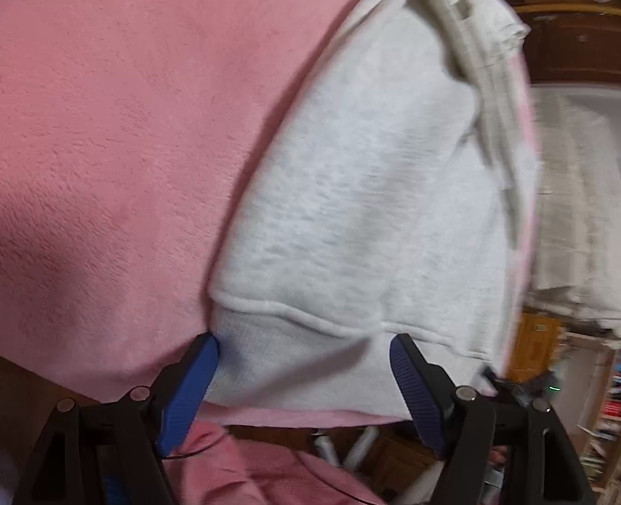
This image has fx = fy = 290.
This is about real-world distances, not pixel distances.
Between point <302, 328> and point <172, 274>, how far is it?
~6.2 cm
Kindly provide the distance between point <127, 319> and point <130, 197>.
~4.9 cm
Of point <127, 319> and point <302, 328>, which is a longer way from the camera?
point <302, 328>
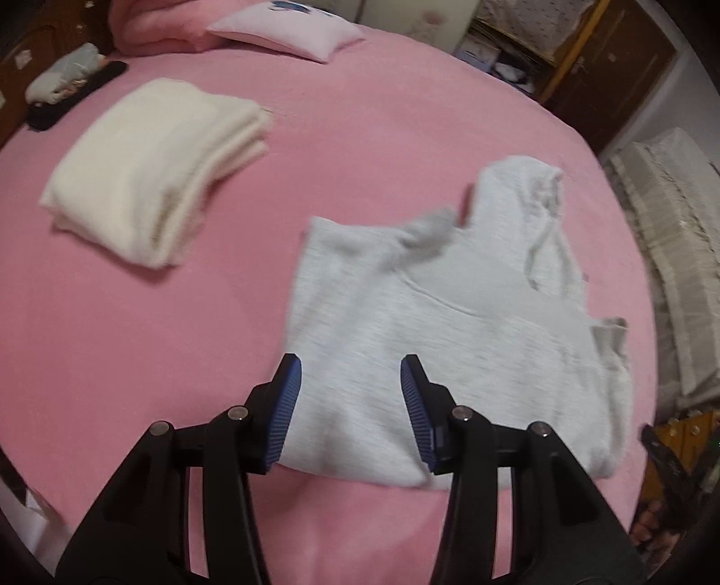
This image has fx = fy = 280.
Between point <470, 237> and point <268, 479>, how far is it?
~38.0 cm
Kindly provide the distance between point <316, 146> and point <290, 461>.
~43.8 cm
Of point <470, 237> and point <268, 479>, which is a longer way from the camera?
point <470, 237>
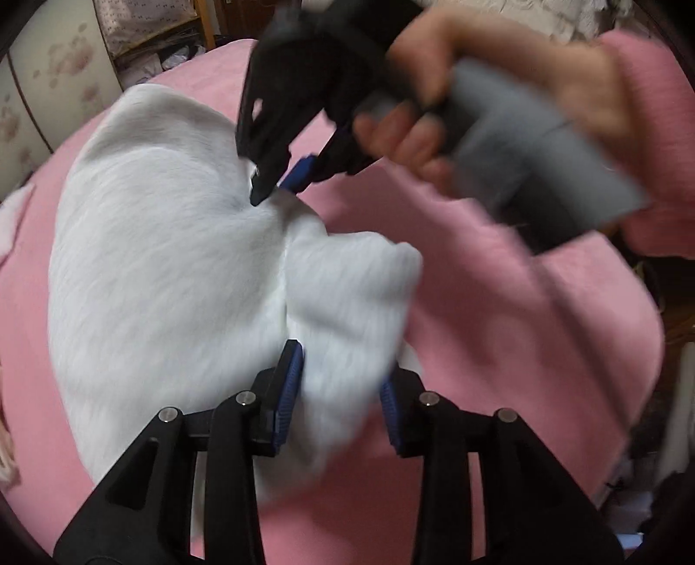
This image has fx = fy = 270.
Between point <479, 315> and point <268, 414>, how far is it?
~26.2 cm
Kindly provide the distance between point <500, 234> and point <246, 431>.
~37.7 cm
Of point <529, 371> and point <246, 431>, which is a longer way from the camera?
point <529, 371>
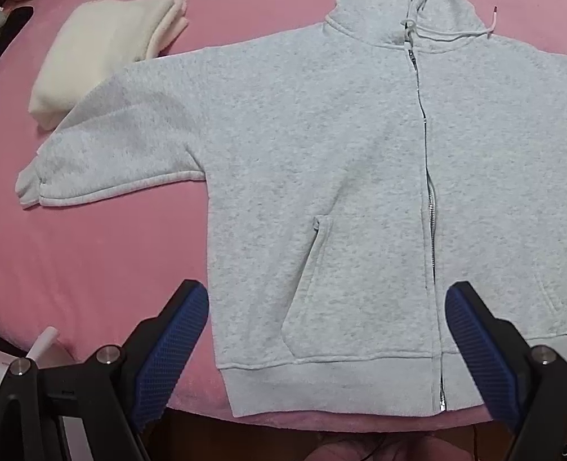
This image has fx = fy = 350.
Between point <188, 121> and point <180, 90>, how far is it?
~5.7 cm
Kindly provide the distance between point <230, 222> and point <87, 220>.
~24.5 cm
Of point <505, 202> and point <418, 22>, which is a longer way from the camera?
point <418, 22>
